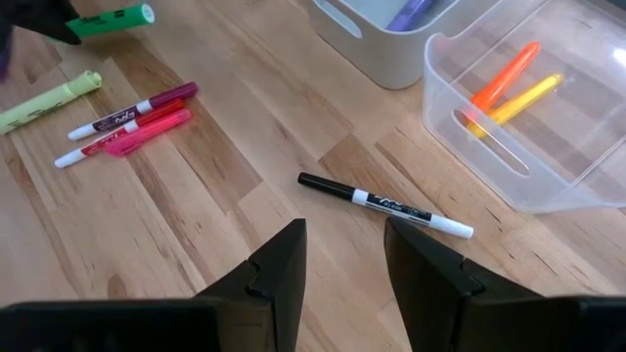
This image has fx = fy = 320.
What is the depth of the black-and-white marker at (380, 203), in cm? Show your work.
Physical size ≈ 13.9 cm
Edge pixels: (299, 177), (474, 233)
Apparent size = √((474 - 299)² + (233 - 177)²) = 184 px
Depth = focal length × physical size / apparent size = 320 × 13.9 / 184 = 24.2 cm
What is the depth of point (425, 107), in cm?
23.9
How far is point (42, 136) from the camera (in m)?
0.322
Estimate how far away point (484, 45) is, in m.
0.272
